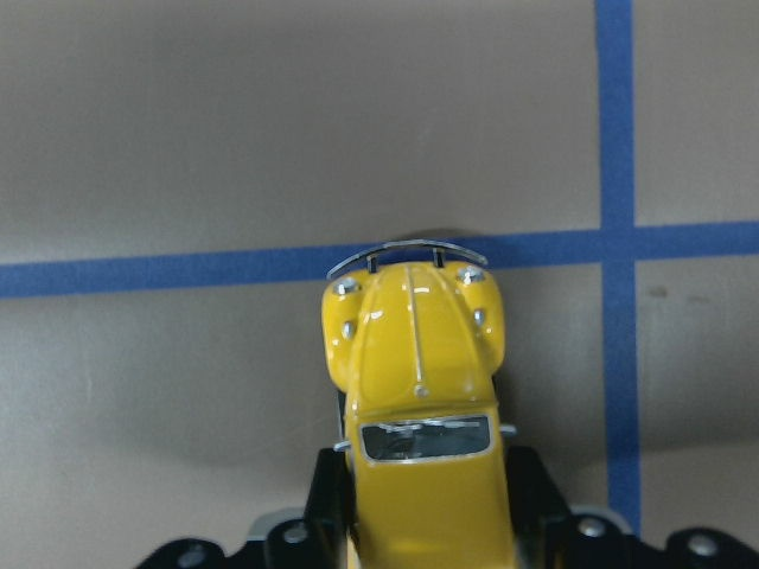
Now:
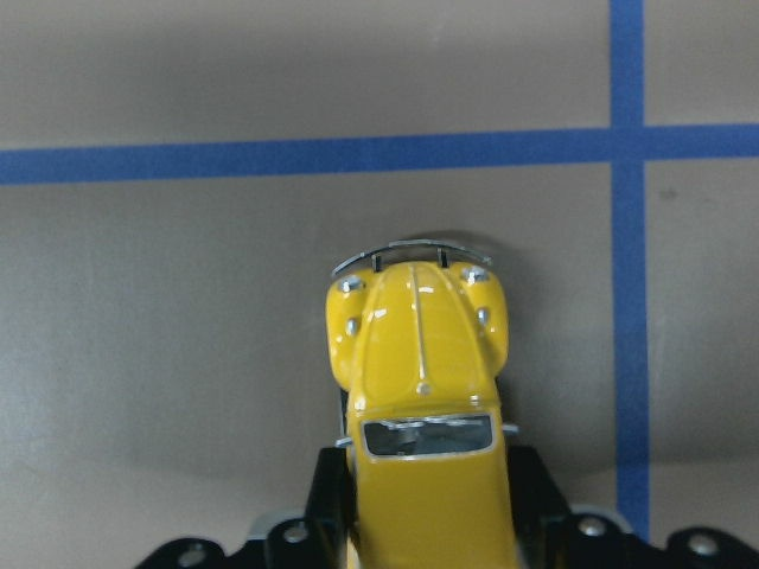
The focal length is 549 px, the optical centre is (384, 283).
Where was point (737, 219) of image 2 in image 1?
[728, 316]
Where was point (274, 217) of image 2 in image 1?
[268, 324]
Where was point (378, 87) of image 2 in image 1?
[369, 194]
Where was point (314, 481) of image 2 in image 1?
on the gripper
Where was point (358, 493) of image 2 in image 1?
moved
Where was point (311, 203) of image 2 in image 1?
[304, 309]
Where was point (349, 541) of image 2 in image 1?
moved
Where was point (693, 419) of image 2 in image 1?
[685, 510]
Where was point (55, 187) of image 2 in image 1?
[49, 300]
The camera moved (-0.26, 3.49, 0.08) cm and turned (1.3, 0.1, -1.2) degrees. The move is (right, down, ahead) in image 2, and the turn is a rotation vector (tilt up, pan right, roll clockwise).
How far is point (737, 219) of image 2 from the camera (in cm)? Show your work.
Match in image 1: (728, 316)
Lens distortion: small
With the camera's turn undone = (728, 316) rotated by (-1.3, -0.1, 1.2) degrees = (726, 336)
Shift in y = 336 - 219 = 117 px
Pixels from centre = 336 - 283 = 53 px
Depth = (focal length × move down - pixels from centre × move ahead) / shift = (549 × 3.49 - 53 × 0.08) / 117 = (1916.01 - 4.24) / 117 = 1911.77 / 117 = 16.3 cm
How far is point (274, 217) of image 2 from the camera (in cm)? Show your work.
Match in image 1: (268, 324)
Lens distortion: small
With the camera's turn undone = (268, 324) rotated by (-1.3, -0.1, 1.2) degrees = (266, 334)
Shift in y = 334 - 217 = 117 px
Pixels from centre = 334 - 283 = 51 px
Depth = (focal length × move down - pixels from centre × move ahead) / shift = (549 × 3.49 - 51 × 0.08) / 117 = (1916.01 - 4.08) / 117 = 1911.93 / 117 = 16.3 cm
